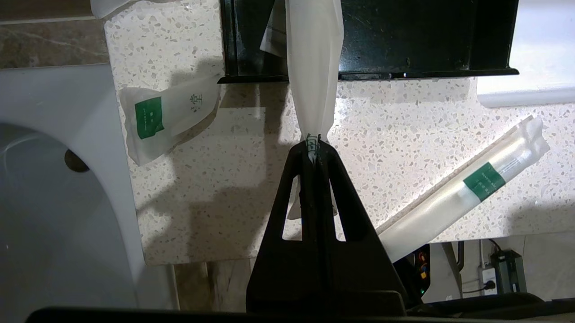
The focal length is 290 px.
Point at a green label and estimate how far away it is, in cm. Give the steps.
Pixel: (484, 182)
Endpoints: (472, 190), (497, 172)
Size in the image = sqrt((497 - 472)**2 + (190 - 172)**2) = 31 px
Real size ~ 2.8 cm
Depth = focal length * real size / size in the image = 290 * 2.8 / 31 = 26.2 cm
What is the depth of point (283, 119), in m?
0.26
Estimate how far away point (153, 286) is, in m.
0.53
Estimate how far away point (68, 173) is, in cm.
88.7
